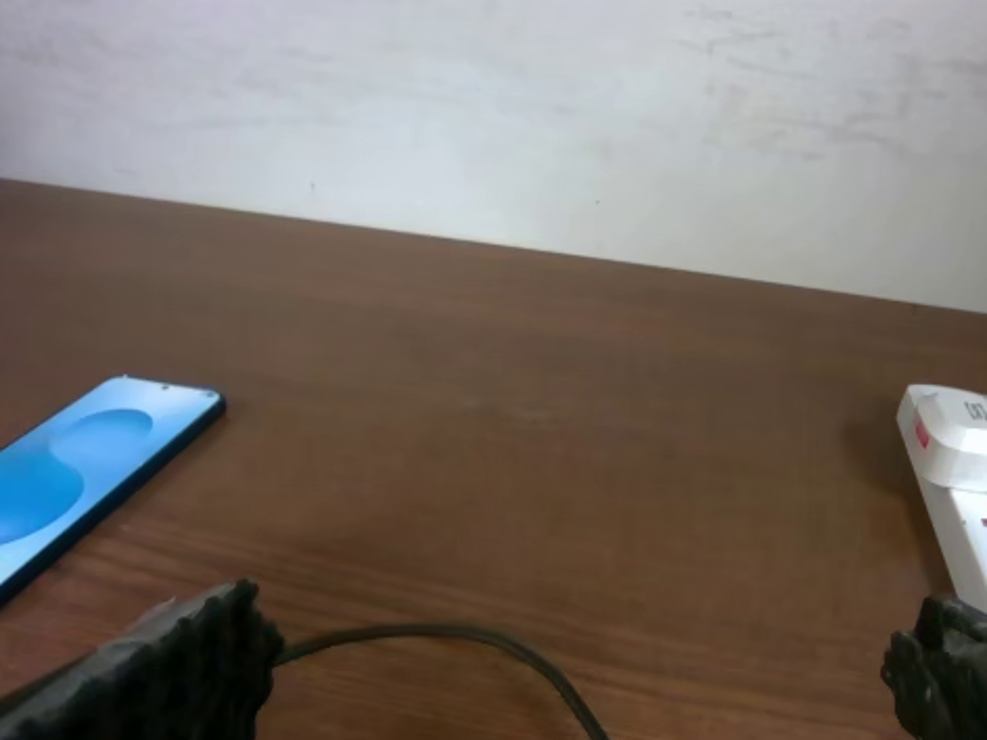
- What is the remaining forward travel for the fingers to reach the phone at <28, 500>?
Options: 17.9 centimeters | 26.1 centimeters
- 17.9 centimeters
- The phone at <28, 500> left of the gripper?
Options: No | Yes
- Yes
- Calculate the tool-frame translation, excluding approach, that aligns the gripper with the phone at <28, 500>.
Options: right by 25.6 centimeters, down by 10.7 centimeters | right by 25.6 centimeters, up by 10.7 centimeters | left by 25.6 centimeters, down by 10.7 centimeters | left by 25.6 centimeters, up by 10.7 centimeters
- left by 25.6 centimeters, down by 10.7 centimeters
